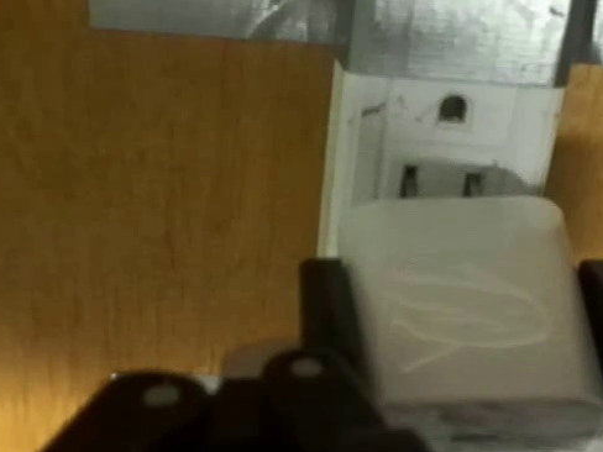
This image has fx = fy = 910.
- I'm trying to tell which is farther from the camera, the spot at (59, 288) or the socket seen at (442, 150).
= spot at (59, 288)
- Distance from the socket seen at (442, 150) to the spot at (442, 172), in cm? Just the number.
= 0.5
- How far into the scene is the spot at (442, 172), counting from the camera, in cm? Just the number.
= 18.2
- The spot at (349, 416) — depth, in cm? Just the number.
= 11.0
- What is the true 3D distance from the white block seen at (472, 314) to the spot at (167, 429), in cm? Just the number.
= 7.0
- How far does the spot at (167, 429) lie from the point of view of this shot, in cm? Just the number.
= 10.8
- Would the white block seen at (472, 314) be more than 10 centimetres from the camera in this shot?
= Yes
